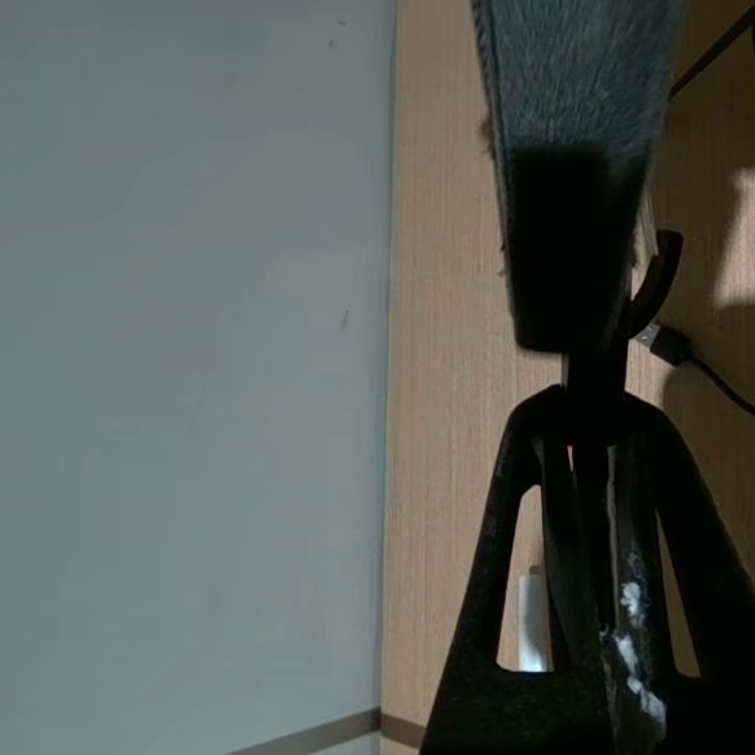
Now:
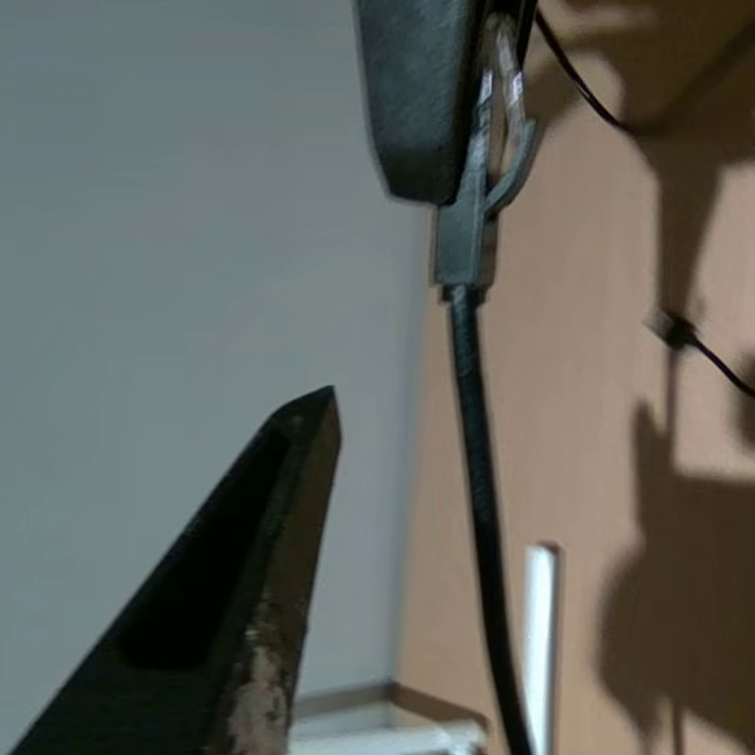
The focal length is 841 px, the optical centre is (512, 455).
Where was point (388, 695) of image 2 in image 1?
[375, 726]
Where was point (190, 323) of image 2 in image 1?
[153, 349]
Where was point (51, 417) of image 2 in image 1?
[7, 459]
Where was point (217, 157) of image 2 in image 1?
[175, 170]
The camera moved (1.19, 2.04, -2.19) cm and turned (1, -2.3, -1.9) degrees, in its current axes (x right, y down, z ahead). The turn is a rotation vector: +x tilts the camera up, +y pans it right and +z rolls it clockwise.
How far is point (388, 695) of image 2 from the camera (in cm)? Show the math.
In image 1: (375, 726)
Lens distortion: small
Corrected for the turn = (375, 726) rotated by (-1, 2.3, 1.9) degrees = (400, 736)
Shift in y = 736 - 695 = 41 px
Pixels from centre = 736 - 455 = 281 px
Depth = (focal length * move down - pixels from centre * move ahead) / shift = (841 * 2.04 - 281 * (-2.19)) / 41 = (1715.64 - (-615.39)) / 41 = 2331.03 / 41 = 56.9 cm
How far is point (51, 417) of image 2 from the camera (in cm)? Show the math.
In image 1: (7, 459)
Lens distortion: small
Corrected for the turn = (7, 459) rotated by (-1, 2.3, 1.9) degrees = (52, 458)
Shift in y = 458 - 417 = 41 px
Pixels from centre = 458 - 455 = 3 px
Depth = (focal length * move down - pixels from centre * move ahead) / shift = (841 * 2.04 - 3 * (-2.19)) / 41 = (1715.64 - (-6.57)) / 41 = 1722.21 / 41 = 42.0 cm
